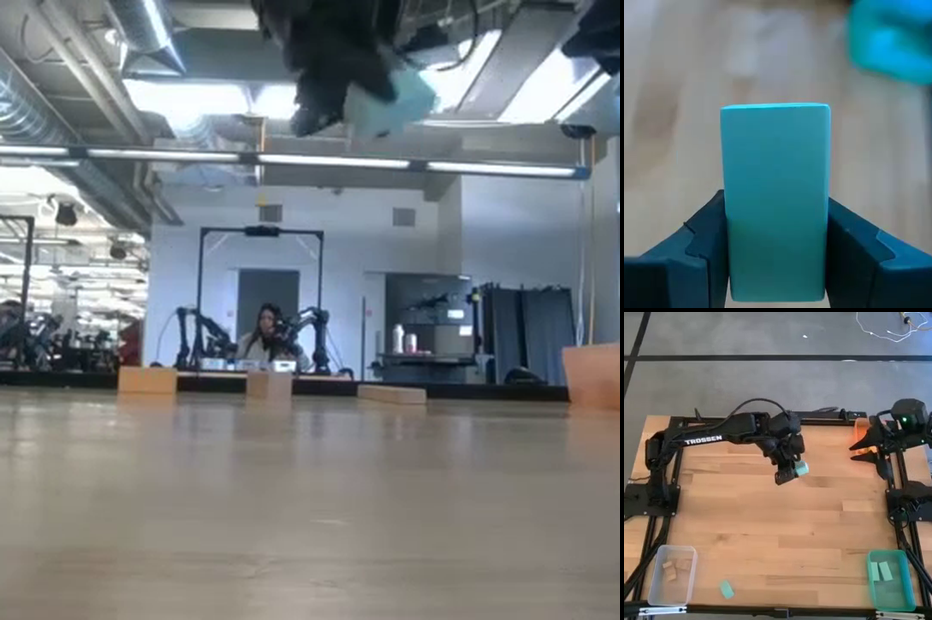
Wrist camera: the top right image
**How far back from the lens is the teal block at pixel (775,201) (cm)?**
8.5 centimeters.

**What's the camera's distance to the point at (637,192) (cm)?**
29.0 centimeters.

**Is the camera closer to the point at (920,38) than to the point at (735,108)?**
No.

**Is the point at (794,232) farther from the camera than the point at (864,26), or is it the other way around?**
The point at (864,26).

